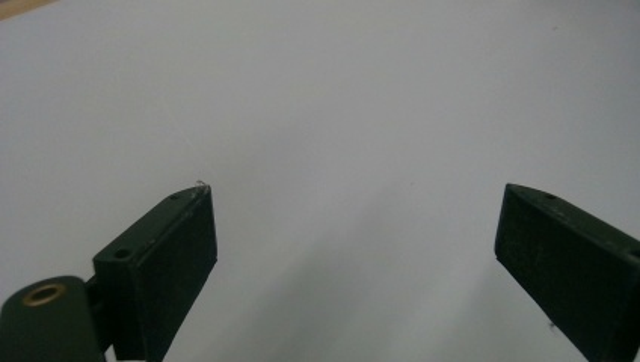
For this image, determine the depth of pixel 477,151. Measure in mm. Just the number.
185

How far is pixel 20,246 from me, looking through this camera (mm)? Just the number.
155

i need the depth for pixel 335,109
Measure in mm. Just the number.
206

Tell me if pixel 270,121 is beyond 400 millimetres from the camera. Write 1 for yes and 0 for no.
0

